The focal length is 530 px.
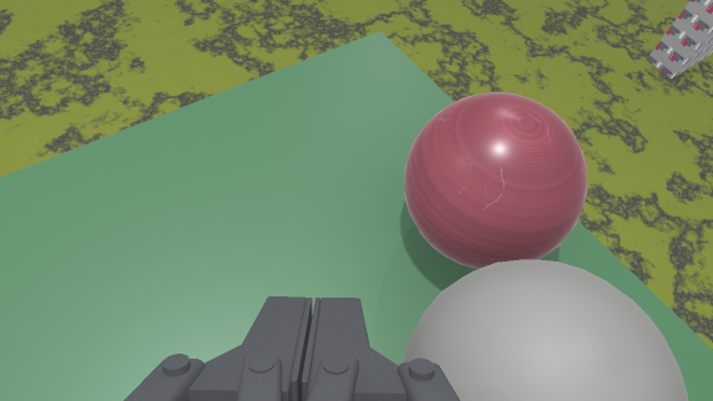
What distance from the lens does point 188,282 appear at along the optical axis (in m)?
0.173

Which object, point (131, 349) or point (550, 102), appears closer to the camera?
point (131, 349)

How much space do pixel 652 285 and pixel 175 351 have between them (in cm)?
136.6

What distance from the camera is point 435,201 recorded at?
0.514ft

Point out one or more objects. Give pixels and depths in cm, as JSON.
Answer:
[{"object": "ball", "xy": [495, 179], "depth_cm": 14.7}]

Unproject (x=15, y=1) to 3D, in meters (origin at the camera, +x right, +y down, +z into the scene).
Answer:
(-0.996, -0.581, 1.551)

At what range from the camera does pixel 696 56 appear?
170.8cm

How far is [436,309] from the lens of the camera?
0.129 m

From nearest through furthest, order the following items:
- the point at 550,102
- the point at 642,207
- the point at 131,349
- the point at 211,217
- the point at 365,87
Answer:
the point at 131,349 → the point at 211,217 → the point at 365,87 → the point at 642,207 → the point at 550,102

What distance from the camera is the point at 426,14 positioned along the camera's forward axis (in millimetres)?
1765

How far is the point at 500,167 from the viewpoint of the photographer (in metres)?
0.147

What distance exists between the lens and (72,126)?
132.6 centimetres

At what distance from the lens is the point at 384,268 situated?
0.185 metres

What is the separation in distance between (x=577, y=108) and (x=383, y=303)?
5.236 ft

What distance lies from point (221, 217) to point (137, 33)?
155.6 cm

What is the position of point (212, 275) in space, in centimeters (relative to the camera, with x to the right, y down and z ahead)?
(-4.8, 2.5, 17.6)

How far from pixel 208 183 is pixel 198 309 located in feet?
0.162

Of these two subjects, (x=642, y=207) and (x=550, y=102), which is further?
(x=550, y=102)
